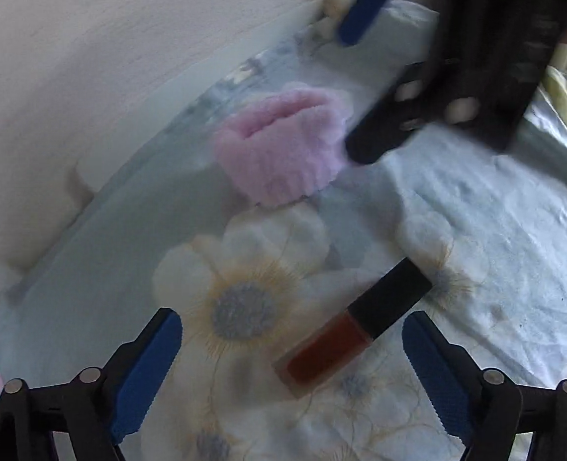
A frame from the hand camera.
Say whether the floral cloth near 517,245 sits closer to the lens than the spot at 118,109 does.
A) No
B) Yes
B
Tell me the distance from the viewpoint to the spot at 535,248.
A) 13.8 centimeters
B) 6.3 centimeters
C) 2.9 centimeters
A
Which is nearer to us in this shot, the spot at 120,221 or the lip gloss tube near 355,327?
A) the lip gloss tube near 355,327
B) the spot at 120,221
A
